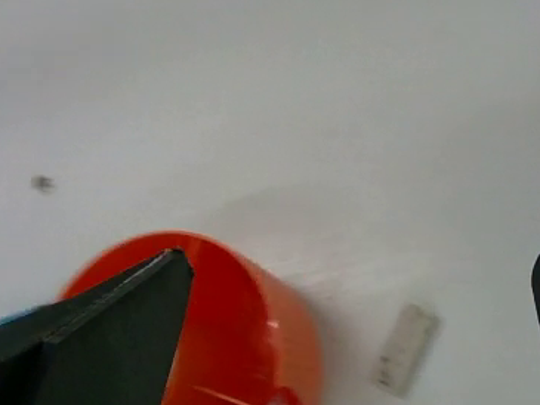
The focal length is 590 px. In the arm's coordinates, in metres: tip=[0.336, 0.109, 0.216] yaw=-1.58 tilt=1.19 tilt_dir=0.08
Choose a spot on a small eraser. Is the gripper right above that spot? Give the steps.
Small eraser: pixel (416, 325)
Going straight down, the gripper lands at: (446, 334)
Error right in the image ≈ -0.019 m
Error up in the image ≈ 0.005 m
Image right, in the arm's axes = (cos(yaw), sin(yaw)) = (cos(-1.58), sin(-1.58)) = (-0.009, -1.000)
Image up, in the arm's axes = (-sin(yaw), cos(yaw)) = (1.000, -0.009)
Move = error right * image right + error up * image up = -0.019 * (-0.009, -1.000) + 0.005 * (1.000, -0.009) = (0.005, 0.019) m
New position = tip + move = (0.336, 0.109) + (0.005, 0.019) = (0.341, 0.128) m
Distance to move = sqrt(0.005^2 + 0.019^2) = 0.01965 m
Lined up (within 0.02 m)? 0.01965 < 0.02, so yes
